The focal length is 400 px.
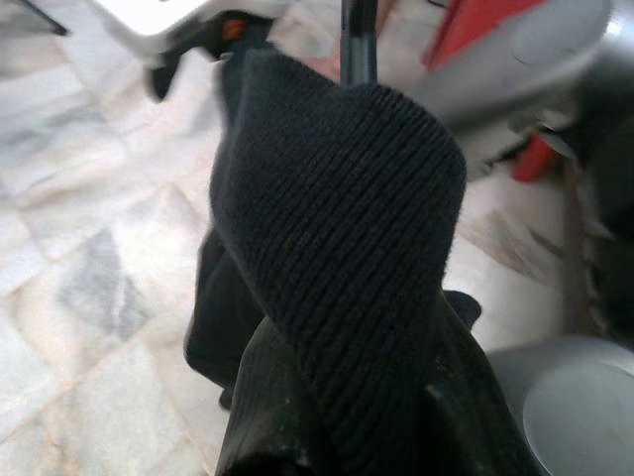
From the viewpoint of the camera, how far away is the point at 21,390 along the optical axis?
2.548ft

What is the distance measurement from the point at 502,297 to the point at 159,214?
30.96 inches

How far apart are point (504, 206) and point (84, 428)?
997 mm

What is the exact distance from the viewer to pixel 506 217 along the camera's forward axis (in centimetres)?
92.6

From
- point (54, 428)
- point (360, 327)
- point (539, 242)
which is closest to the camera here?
point (360, 327)

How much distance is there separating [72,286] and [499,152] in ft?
2.90

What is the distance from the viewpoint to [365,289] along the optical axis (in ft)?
0.18

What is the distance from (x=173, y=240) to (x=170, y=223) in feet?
0.14

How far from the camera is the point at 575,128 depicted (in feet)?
0.79

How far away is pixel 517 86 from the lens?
240 mm

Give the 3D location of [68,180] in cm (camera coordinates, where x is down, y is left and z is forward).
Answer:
(-14.2, 58.9, 93.7)

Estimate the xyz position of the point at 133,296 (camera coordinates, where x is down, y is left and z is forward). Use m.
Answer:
(0.117, 0.394, 0.849)

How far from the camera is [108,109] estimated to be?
1005 mm

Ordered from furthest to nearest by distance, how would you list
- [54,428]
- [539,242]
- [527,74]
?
[539,242], [54,428], [527,74]

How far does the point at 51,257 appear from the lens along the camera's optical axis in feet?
2.87

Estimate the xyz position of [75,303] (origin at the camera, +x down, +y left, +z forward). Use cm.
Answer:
(13.3, 51.3, 84.0)

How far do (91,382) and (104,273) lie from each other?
22.4cm

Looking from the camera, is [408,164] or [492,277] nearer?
[408,164]

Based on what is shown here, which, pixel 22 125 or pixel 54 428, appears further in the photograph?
pixel 22 125

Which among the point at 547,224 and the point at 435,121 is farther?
the point at 547,224

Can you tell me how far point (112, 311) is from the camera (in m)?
0.84

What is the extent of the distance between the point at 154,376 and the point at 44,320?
0.27 m

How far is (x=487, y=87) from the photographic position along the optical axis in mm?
253
